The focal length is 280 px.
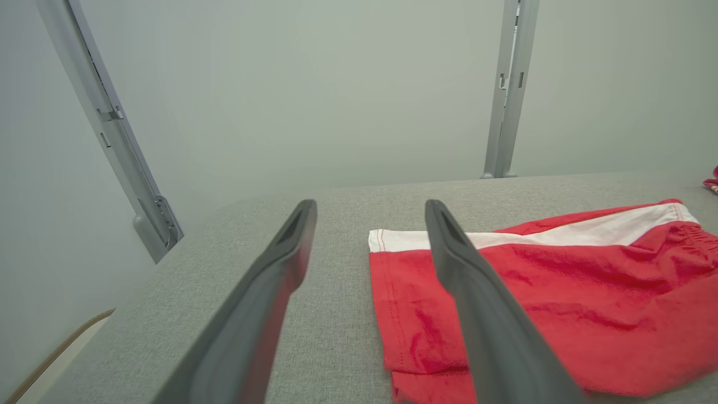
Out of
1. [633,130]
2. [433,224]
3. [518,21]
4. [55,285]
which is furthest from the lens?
[633,130]

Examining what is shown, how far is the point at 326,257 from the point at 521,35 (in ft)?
2.186

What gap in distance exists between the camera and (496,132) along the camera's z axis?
0.722 meters

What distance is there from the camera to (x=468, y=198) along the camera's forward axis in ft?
1.330

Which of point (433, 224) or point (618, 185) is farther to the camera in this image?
point (618, 185)

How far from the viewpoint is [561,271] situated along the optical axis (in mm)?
239

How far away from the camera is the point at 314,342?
229 millimetres

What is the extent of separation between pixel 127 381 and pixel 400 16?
0.733 metres

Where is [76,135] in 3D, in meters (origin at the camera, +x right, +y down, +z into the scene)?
(-0.602, -0.124, 0.554)

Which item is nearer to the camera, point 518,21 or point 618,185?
point 618,185

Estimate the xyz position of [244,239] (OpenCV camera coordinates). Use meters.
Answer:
(-0.157, 0.063, 0.375)

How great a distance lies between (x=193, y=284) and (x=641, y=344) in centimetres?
40.6

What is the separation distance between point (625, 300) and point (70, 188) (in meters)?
0.878

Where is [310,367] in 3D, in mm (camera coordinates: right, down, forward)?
(-38, 137, 212)

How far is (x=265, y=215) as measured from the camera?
1.396ft

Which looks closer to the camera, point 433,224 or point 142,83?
point 433,224

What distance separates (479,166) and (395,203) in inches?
18.32

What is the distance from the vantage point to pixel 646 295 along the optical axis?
20.9 cm

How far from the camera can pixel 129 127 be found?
73.2 centimetres

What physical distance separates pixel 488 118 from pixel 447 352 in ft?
2.145

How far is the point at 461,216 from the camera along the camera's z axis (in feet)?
1.184

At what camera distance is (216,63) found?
658 mm

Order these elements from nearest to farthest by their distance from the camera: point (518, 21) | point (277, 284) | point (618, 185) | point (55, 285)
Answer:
point (277, 284)
point (618, 185)
point (55, 285)
point (518, 21)
